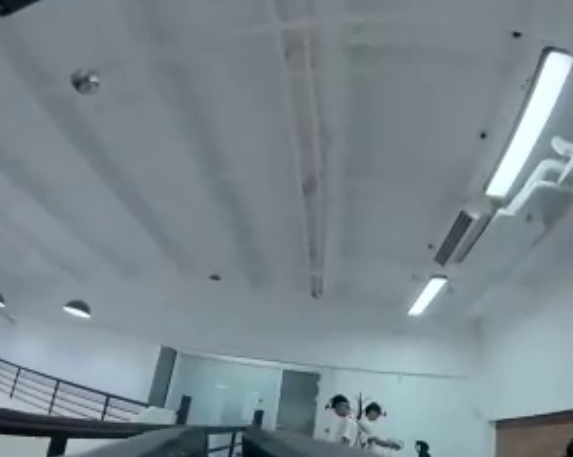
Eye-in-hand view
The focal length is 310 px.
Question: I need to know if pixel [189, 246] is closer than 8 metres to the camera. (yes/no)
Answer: Yes

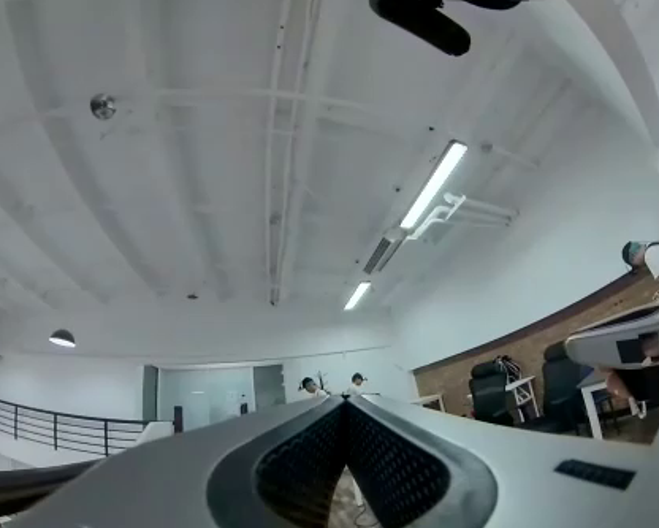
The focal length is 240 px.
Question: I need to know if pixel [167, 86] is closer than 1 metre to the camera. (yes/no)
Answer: No

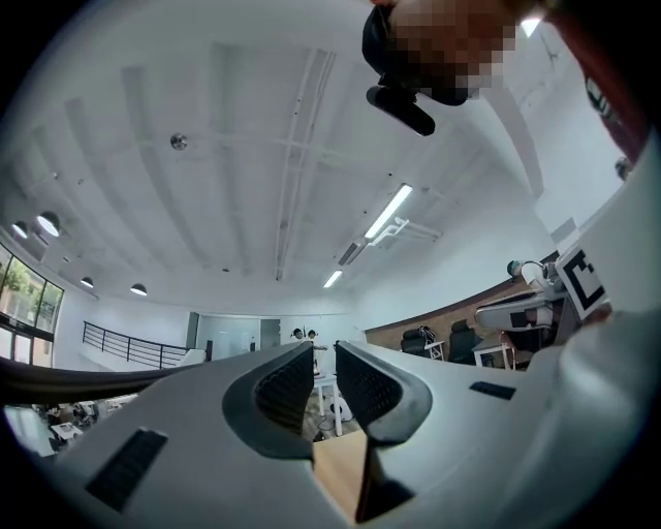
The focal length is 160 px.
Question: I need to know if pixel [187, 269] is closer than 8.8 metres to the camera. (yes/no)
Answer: Yes

